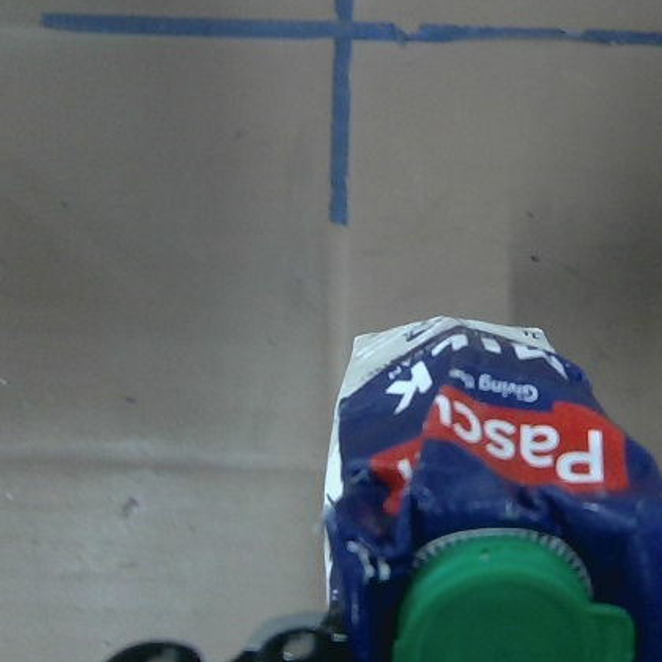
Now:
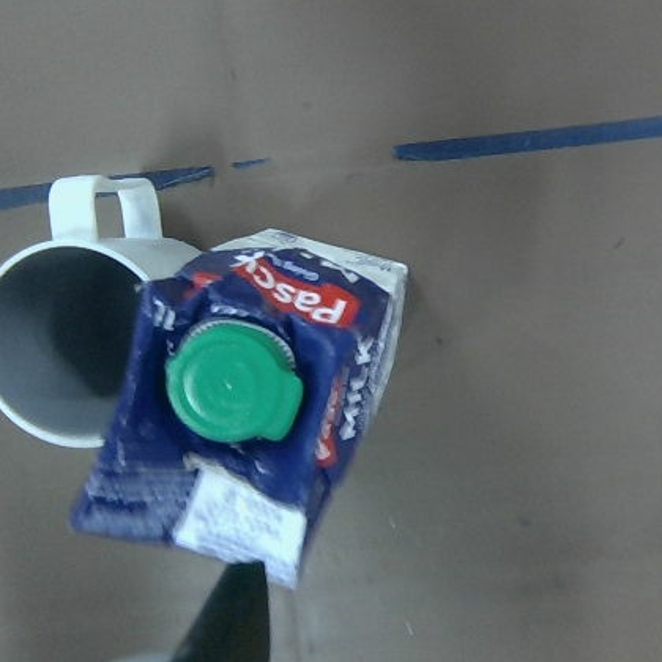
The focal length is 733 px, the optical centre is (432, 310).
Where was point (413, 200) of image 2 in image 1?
[52, 69]
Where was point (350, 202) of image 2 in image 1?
out of view
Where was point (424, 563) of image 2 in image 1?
[29, 425]
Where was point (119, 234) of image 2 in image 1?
out of view
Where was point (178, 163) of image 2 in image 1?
out of view
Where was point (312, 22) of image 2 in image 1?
out of view
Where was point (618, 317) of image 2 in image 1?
[233, 206]
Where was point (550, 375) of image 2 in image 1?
[164, 254]
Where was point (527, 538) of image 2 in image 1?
[129, 413]
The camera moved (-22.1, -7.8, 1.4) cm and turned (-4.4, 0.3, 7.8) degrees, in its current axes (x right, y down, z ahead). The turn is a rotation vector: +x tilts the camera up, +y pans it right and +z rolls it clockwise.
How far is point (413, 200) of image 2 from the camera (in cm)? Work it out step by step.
In image 1: (52, 69)
Lens distortion: small
Without the rotation = (52, 69) rotated by (4.4, -0.3, -7.8) degrees = (3, 61)
Parallax in x = 3 − 413 = -410 px
Pixels from centre = 3 − 432 = -429 px
Depth = (focal length × move right − pixels from centre × move ahead) / parallax = (733 × (-22.1) − (-429) × 1.4) / (-410) = (-16199.3 − (-600.6)) / (-410) = -15598.7 / (-410) = 38.0 cm
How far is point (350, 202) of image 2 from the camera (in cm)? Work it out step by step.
In image 1: out of view, so can't triangulate
Estimated depth ≈ 37.9 cm
